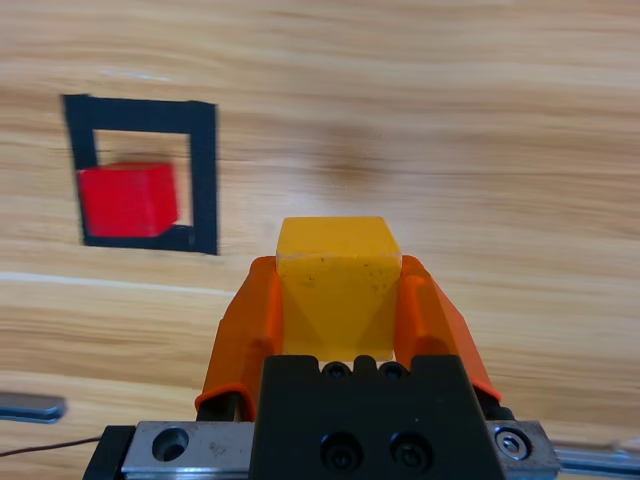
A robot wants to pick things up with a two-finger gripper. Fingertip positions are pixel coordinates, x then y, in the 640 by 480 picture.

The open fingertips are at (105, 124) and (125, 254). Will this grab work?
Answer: Yes

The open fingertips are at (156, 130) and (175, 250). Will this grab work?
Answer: Yes

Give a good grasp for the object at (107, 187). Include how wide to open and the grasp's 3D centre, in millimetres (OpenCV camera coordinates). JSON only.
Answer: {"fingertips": [[127, 124], [149, 255]], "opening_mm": 86, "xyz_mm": [-119, -36, 256]}

